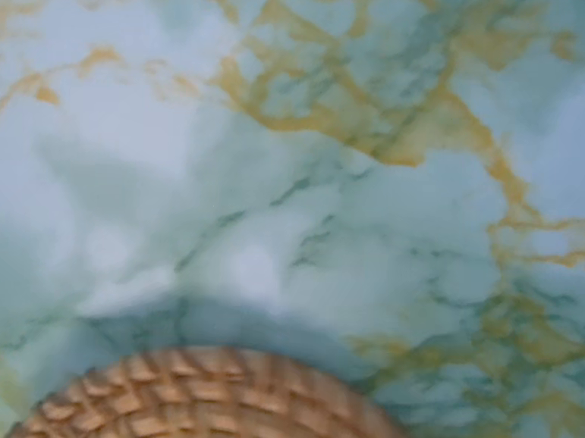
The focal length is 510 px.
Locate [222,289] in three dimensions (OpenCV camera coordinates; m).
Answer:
(-0.013, 0.013, 0.101)

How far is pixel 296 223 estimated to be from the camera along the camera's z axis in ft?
0.31

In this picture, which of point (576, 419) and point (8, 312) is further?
point (8, 312)

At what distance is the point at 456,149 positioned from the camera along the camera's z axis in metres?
0.09

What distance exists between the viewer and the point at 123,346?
0.357ft

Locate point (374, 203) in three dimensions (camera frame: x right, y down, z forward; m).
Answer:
(0.015, -0.002, 0.091)

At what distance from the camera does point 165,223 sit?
0.339ft

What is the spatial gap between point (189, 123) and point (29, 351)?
59 mm

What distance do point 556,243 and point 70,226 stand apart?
9.3 cm

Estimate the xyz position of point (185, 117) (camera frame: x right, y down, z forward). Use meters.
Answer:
(-0.019, -0.017, 0.100)

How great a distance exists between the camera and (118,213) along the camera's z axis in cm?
10.6

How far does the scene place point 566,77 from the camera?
3.14 inches

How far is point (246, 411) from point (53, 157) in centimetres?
6.0

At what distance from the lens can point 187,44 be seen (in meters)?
0.10

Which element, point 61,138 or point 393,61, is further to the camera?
point 61,138

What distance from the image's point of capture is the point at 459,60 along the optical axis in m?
0.09

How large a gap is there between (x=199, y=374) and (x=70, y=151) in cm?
4.8

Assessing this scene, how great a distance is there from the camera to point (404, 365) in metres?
0.09

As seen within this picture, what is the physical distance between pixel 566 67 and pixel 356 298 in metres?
0.05

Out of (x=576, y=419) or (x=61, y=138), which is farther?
(x=61, y=138)

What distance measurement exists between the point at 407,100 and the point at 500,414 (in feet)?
0.18
